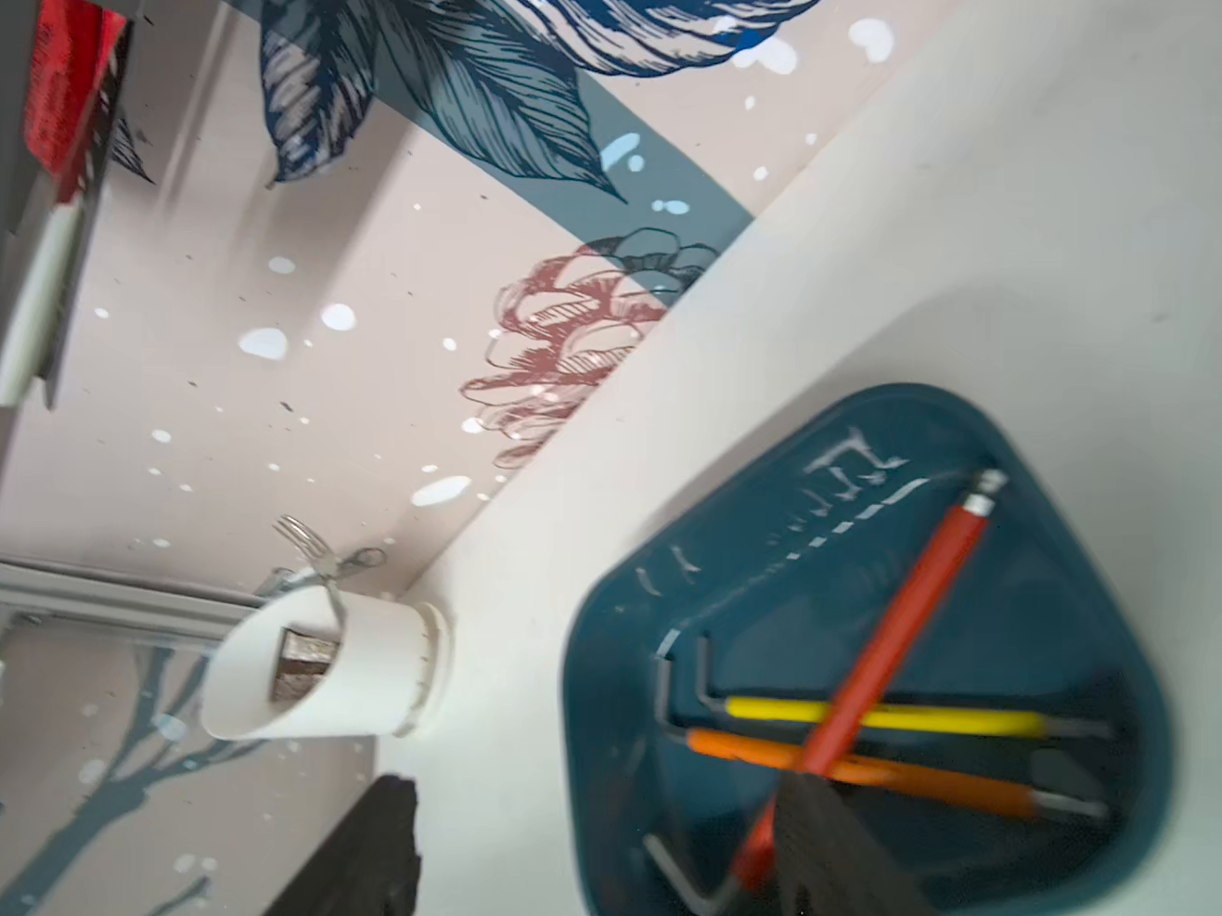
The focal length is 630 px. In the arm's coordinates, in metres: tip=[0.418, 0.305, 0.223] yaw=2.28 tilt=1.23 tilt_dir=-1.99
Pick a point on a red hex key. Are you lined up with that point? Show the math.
Red hex key: at (892, 651)
Going straight down, the gripper lands at: (1074, 841)
Gap right in the image ≈ -0.037 m
Gap up in the image ≈ 0.062 m
Image right, in the arm's axes = (cos(yaw), sin(yaw)) = (cos(2.28), sin(2.28)) = (-0.651, 0.759)
Image up, in the arm's axes = (-sin(yaw), cos(yaw)) = (-0.759, -0.651)
Move = gap right × image right + gap up × image up = -0.037 × (-0.651, 0.759) + 0.062 × (-0.759, -0.651) = (-0.023, -0.068) m
Target = tip + move = (0.418, 0.305) + (-0.023, -0.068) = (0.395, 0.237) m
Length of the move = √((-0.023)² + (-0.068)²) = 0.072 m
Lined up (within 0.02 m)? 0.072 ≥ 0.02, so no
